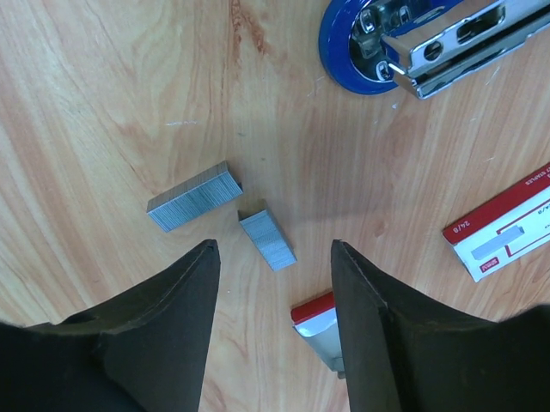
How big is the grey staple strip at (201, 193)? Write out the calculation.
Actual span ~ 3.6 cm
Endpoints: (152, 219), (233, 177)
Span in the image = sqrt((233 - 152)**2 + (219 - 177)**2) = 91 px
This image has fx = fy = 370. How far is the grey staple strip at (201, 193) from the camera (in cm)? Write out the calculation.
Depth = focal length * actual span / span in the image = 370 * 3.6 / 91 = 14.6 cm
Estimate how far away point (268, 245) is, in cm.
16.2
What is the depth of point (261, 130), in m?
0.14
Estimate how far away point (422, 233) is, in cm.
18.7
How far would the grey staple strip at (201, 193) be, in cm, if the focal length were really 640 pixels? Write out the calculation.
Depth = focal length * actual span / span in the image = 640 * 3.6 / 91 = 25.3 cm
